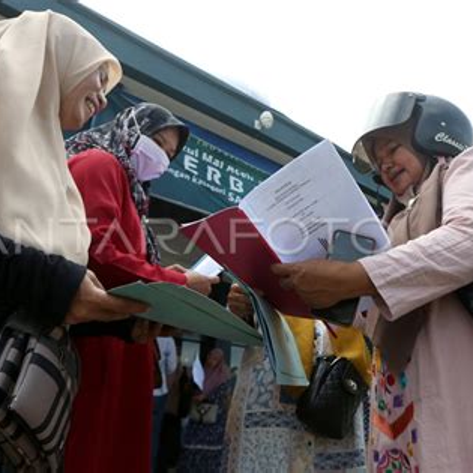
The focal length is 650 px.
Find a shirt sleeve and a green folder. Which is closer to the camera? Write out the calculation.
Shirt sleeve: at (114, 222), depth ~ 149.8 cm
Green folder: at (188, 311), depth ~ 114.6 cm
Comparison: 114.6 < 149.8
Answer: green folder
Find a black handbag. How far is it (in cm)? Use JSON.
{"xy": [332, 397], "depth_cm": 184.3}
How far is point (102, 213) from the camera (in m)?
1.510
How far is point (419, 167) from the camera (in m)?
1.571
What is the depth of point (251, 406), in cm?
200.7
